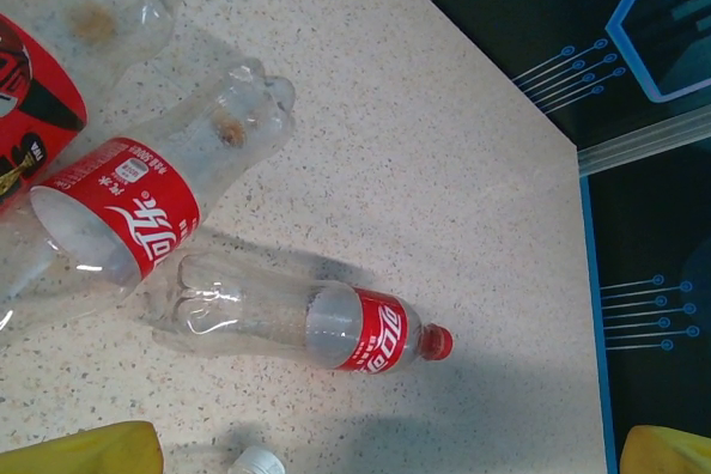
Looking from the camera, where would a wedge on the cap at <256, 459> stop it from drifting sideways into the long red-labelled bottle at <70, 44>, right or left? left
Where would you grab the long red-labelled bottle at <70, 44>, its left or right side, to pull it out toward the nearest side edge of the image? left
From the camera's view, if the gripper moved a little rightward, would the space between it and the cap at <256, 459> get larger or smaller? larger
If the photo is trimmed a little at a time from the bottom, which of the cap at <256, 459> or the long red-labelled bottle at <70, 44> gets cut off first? the cap
